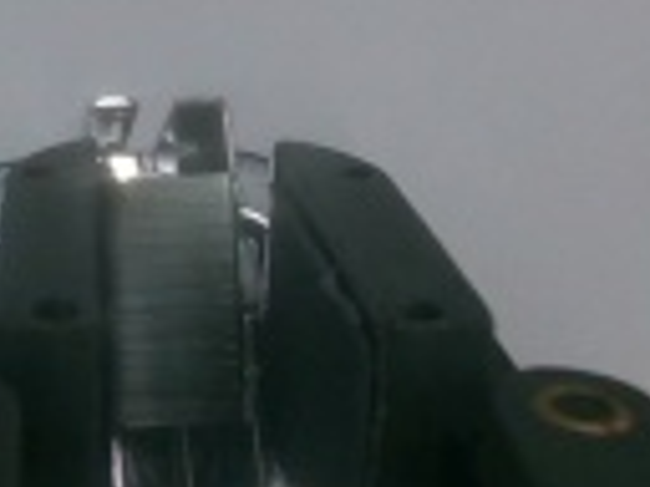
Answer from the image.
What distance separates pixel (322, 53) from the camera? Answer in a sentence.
The distance from the camera to pixel (322, 53) is 16.4 centimeters.
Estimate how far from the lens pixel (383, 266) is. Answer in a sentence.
Looking through the camera, pixel (383, 266) is about 8.2 centimeters away.
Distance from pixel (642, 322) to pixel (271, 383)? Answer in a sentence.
The estimated distance from pixel (642, 322) to pixel (271, 383) is 8.6 centimeters.
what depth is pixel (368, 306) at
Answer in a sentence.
Relative to the camera, pixel (368, 306) sits at a depth of 7.7 centimeters.
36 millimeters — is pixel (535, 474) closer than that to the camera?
No
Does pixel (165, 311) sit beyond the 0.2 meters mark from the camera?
No
